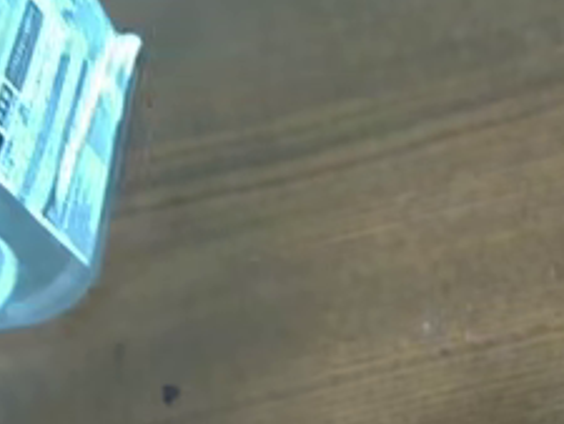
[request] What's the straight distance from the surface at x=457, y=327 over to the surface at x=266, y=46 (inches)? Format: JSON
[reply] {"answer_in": 5.5}
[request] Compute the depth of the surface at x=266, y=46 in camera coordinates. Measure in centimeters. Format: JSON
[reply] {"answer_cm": 30.6}
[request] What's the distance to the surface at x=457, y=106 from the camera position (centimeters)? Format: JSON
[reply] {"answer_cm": 25.9}
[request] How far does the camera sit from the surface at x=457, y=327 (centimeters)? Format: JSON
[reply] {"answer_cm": 21.5}
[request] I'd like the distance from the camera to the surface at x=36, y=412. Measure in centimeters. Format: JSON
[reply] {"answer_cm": 25.0}
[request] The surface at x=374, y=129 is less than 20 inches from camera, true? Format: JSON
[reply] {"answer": true}
